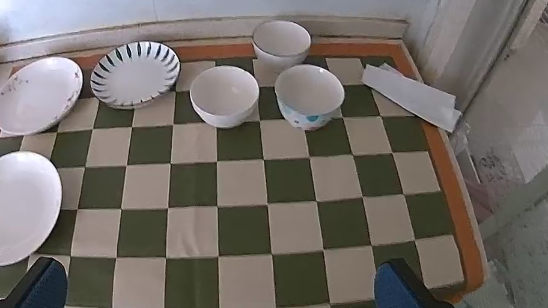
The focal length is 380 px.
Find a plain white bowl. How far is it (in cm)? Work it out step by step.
Pixel: (225, 95)
Endpoints: (194, 108), (257, 83)
Size in the image = √((257 − 194)² + (108 − 83)²) = 68 px
Real size ≈ 11.4 cm
Distance = focal length × real size / size in the image = 380 × 11.4 / 68 = 63.7 cm
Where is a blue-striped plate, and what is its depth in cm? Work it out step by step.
Pixel: (134, 74)
Endpoints: (94, 94), (176, 53)
Size in the image = √((176 − 94)² + (94 − 53)²) = 92 px
Real size ≈ 17.7 cm
Distance = focal length × real size / size in the image = 380 × 17.7 / 92 = 73.1 cm
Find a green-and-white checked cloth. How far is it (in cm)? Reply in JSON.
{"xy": [223, 215], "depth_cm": 54.5}
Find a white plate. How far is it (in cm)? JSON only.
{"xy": [37, 102], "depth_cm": 68.8}
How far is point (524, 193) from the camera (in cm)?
50.1
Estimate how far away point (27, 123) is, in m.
0.660
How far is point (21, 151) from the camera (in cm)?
58.9
